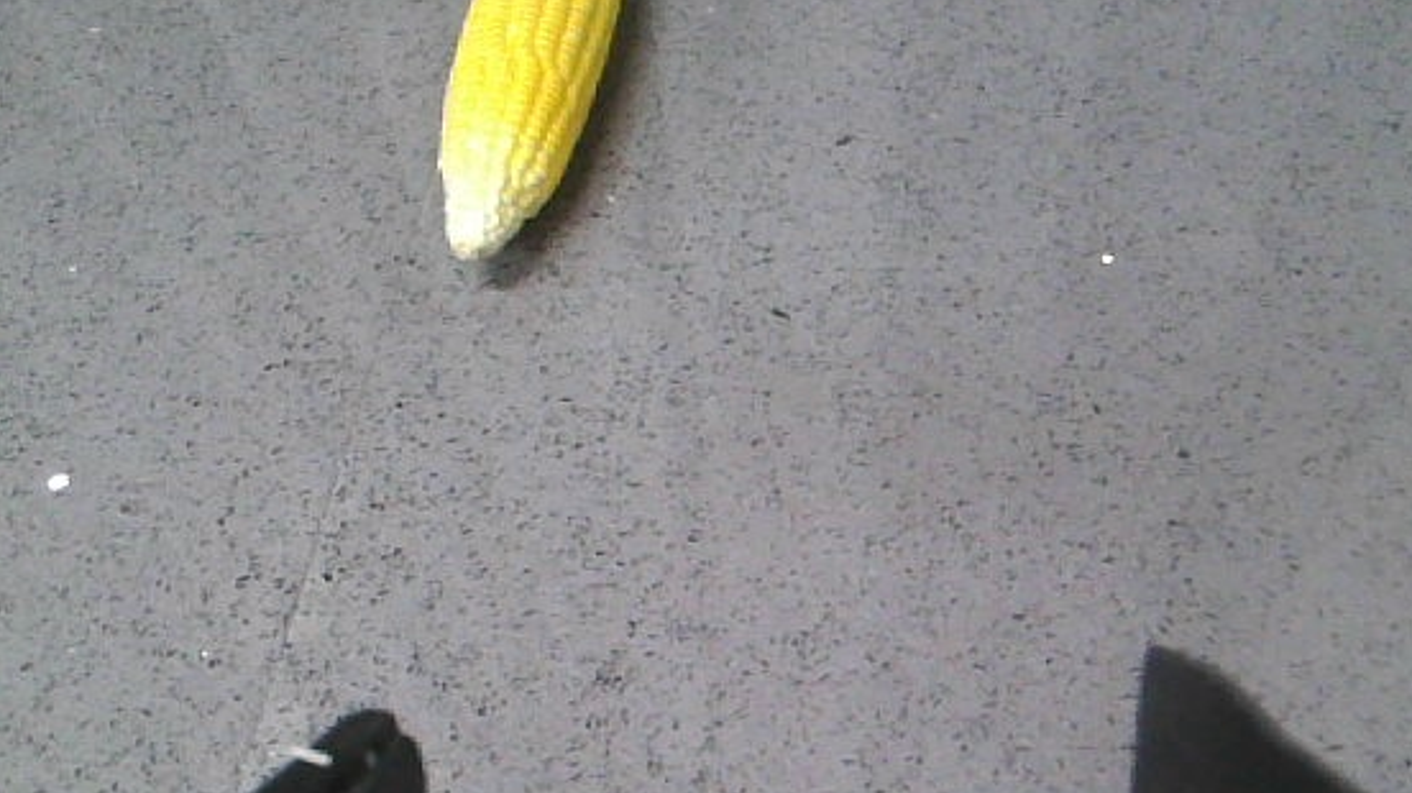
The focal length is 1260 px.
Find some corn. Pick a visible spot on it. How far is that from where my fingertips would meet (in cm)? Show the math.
Where the fingertips would meet: pixel (794, 791), depth ≈ 11.7 cm
Corn: pixel (533, 42), depth ≈ 41.7 cm
Forward = object depth - fingertip depth = 41.7 - 11.7 = 30.0 cm
Right of the fingertips ≈ -7.8 cm
Down from the fingertips ≈ -16.5 cm
Distance = sqrt(forward^2 + right^2 + down^2) = sqrt(30.0^2 + (-7.8)^2 + (-16.5)^2) = 35.1 cm
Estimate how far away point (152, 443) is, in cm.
36.2
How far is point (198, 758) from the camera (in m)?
0.300
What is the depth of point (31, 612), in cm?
32.7
